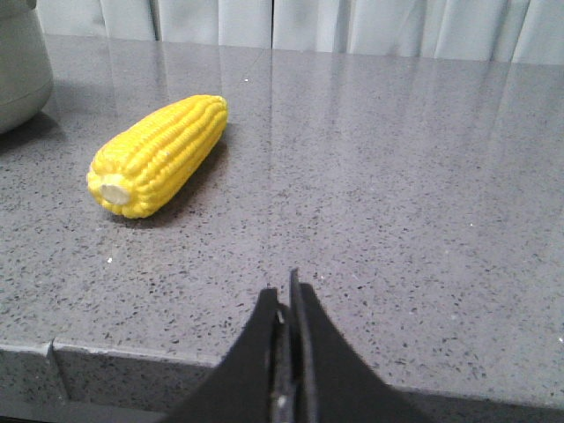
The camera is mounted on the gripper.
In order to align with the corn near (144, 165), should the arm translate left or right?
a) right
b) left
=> b
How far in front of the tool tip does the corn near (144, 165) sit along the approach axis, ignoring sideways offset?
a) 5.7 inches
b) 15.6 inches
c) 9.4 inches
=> a
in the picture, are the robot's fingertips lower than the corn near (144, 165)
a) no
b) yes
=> b
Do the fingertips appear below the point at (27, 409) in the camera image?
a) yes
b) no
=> b
